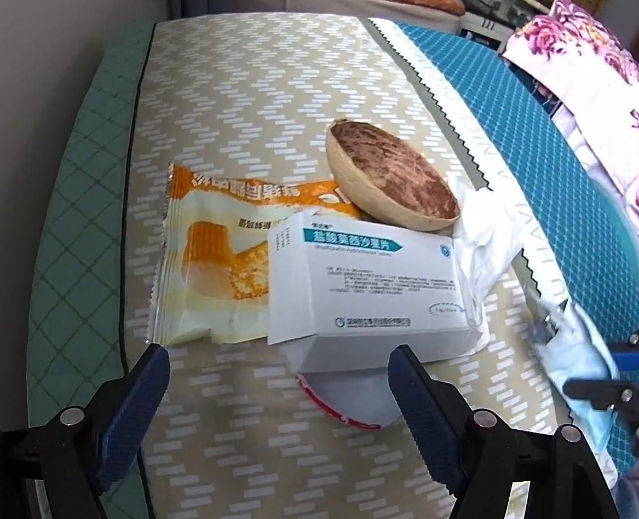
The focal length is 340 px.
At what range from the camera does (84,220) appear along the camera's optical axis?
0.192 meters

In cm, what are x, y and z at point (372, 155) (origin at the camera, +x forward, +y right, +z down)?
(24.7, 4.2, -7.9)

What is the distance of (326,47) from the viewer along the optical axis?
331 millimetres

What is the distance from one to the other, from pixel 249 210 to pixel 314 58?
222 mm

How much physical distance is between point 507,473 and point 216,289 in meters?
0.145

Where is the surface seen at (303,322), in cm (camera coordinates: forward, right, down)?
(13.8, -0.6, 2.6)

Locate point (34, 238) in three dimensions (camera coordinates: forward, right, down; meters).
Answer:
(0.240, -0.274, -0.022)

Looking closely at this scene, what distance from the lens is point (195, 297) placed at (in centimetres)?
15.4

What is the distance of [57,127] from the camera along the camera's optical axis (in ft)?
0.897

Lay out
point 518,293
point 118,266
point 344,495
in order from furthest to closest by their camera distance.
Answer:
point 518,293 → point 118,266 → point 344,495

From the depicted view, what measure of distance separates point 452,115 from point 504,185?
0.093 meters

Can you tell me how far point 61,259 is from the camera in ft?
0.582

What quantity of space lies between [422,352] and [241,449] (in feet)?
0.359

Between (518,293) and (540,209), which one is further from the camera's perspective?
(540,209)

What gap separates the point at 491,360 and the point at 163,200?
0.816 ft

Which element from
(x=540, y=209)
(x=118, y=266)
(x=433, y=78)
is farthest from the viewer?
(x=433, y=78)

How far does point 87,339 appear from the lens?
15.9cm

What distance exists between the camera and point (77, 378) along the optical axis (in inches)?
5.80

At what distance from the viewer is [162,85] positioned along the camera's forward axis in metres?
0.264

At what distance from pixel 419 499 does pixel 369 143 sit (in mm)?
244

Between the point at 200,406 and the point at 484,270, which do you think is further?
the point at 484,270

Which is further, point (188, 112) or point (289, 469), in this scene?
point (188, 112)

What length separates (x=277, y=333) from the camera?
14.4cm
